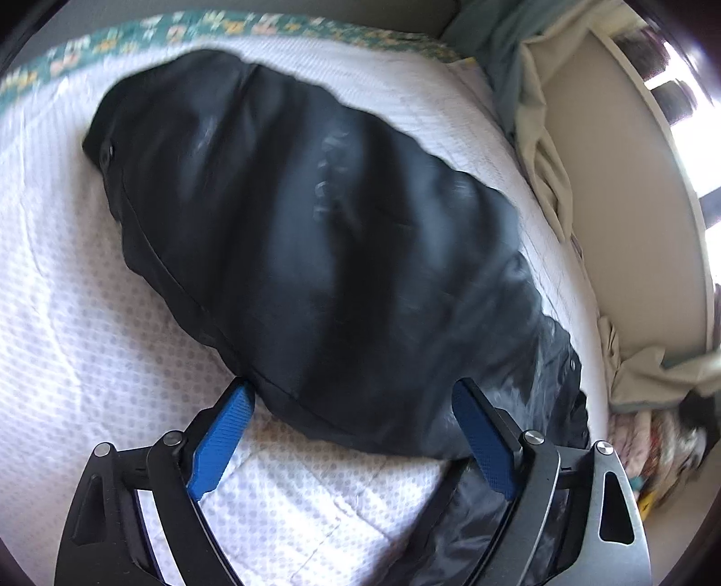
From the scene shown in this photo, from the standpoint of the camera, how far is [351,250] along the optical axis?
0.365 ft

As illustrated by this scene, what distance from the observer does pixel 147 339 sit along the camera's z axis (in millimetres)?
110

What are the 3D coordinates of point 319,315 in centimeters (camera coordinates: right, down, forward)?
(-1.6, 0.9, 10.8)

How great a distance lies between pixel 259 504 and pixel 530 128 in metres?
0.758

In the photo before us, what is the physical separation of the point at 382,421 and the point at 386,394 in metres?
0.016

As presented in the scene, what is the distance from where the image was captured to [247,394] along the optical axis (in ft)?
0.370

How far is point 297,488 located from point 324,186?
0.157m

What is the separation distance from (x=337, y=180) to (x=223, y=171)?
0.047m

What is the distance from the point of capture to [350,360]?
4.39 inches

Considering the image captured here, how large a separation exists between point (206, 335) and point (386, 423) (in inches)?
3.57

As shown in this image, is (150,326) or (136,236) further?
(150,326)

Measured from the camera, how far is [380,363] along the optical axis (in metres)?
0.111

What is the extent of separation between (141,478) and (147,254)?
3.46 inches

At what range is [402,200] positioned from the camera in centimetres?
11.0

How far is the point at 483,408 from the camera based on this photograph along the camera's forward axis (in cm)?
8.6

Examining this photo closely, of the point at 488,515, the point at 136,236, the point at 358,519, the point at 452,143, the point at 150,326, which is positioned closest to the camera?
the point at 136,236

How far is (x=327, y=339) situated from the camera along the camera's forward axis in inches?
4.38

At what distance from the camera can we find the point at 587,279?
0.680 m

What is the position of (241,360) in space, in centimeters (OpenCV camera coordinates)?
(-4.8, 2.7, 10.3)

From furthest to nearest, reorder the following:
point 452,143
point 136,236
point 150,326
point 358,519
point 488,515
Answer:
1. point 452,143
2. point 488,515
3. point 358,519
4. point 150,326
5. point 136,236

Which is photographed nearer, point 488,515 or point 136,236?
point 136,236

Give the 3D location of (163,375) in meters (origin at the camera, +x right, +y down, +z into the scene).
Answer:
(-0.099, 0.041, 0.110)

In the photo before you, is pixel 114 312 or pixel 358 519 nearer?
pixel 114 312
